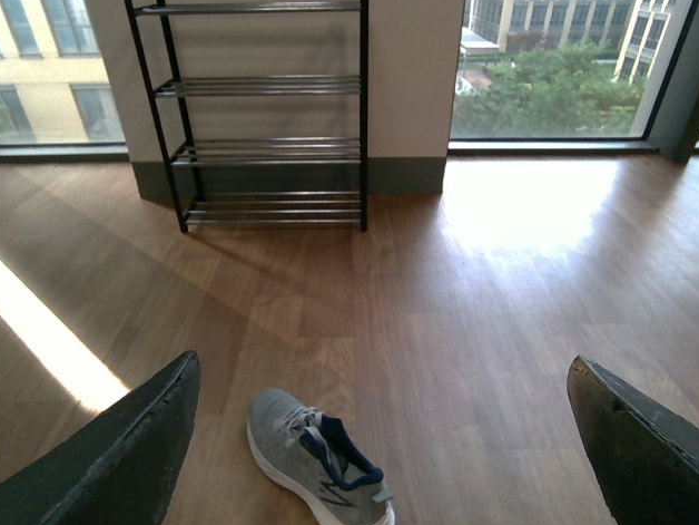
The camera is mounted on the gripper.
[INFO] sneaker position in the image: (x=318, y=457)
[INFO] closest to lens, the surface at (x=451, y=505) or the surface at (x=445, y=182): surface at (x=451, y=505)
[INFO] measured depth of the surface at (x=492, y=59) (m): 1.54
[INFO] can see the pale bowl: no
